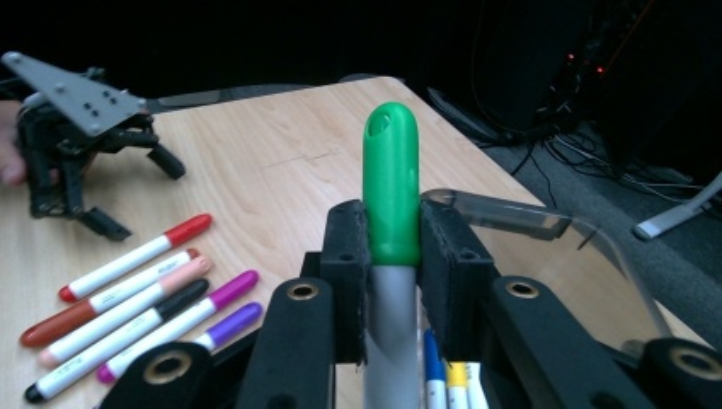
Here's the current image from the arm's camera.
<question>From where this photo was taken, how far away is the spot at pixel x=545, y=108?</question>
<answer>1.727 metres</answer>
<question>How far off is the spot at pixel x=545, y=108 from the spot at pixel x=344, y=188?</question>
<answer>1.613 metres</answer>
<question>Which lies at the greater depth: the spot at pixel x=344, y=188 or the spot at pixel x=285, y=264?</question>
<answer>the spot at pixel x=344, y=188</answer>
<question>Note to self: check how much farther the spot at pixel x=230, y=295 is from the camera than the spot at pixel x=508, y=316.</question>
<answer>0.255 metres</answer>
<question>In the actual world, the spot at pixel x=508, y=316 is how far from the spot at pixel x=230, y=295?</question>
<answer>0.296 metres</answer>
